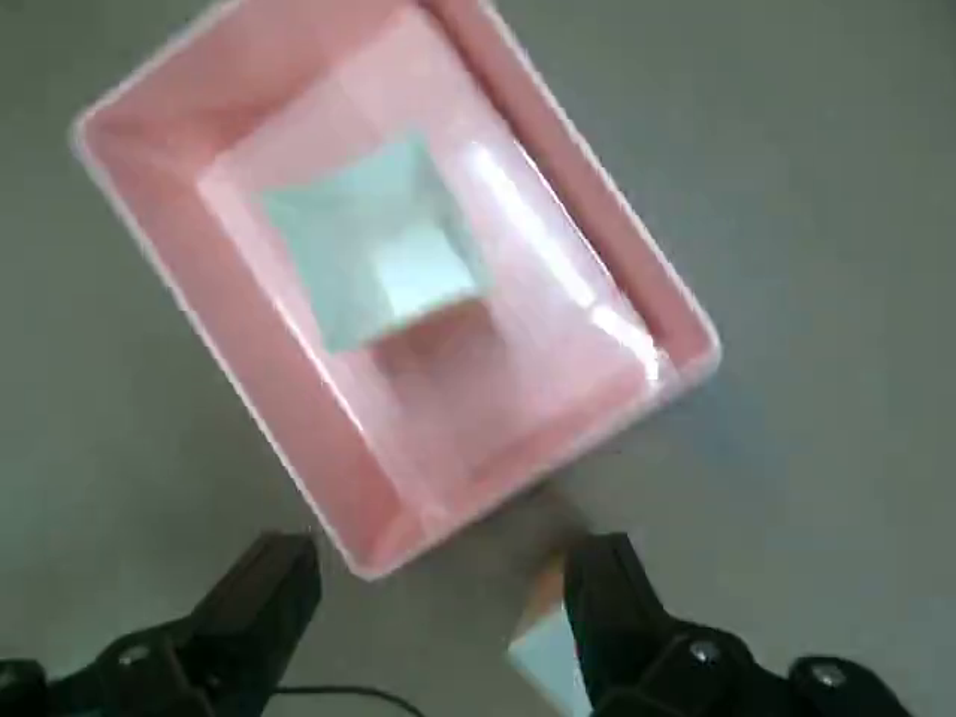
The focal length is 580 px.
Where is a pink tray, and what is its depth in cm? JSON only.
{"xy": [217, 123], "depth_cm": 39.8}
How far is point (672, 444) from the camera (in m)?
0.403
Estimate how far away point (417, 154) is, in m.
0.280
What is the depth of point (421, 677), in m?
0.432
